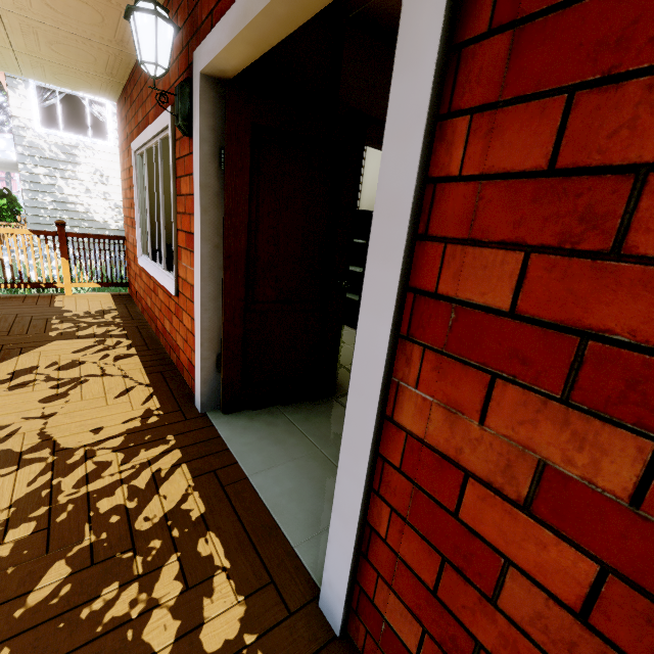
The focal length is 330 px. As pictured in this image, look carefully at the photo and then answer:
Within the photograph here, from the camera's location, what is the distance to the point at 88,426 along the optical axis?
2102mm

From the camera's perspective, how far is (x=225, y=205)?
6.57 ft

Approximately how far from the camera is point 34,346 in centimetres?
314

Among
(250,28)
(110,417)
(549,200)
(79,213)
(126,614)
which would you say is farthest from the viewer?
(79,213)

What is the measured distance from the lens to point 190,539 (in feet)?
4.75

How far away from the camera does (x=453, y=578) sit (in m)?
0.79

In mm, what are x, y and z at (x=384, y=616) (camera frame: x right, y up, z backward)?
(177, -890, -1005)

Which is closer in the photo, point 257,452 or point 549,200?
point 549,200

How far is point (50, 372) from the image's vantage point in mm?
2709

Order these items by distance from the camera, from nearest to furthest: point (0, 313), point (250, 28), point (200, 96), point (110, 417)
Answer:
point (250, 28) < point (200, 96) < point (110, 417) < point (0, 313)

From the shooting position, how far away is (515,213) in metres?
0.61

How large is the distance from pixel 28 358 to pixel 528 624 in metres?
3.81

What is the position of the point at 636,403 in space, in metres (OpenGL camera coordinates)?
(0.47, -0.12, -0.50)

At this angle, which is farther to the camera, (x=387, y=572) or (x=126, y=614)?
(x=126, y=614)

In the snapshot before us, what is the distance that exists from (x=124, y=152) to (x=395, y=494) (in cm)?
556

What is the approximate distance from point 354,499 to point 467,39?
1183 millimetres

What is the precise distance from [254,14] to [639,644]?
200 cm

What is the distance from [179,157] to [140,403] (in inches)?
71.7

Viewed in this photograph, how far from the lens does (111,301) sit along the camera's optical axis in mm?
4902

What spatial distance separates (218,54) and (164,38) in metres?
0.55

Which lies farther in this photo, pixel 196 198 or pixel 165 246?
pixel 165 246

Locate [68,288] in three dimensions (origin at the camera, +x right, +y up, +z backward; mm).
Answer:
(-3936, 585, -4988)

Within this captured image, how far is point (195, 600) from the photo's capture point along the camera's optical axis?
122cm
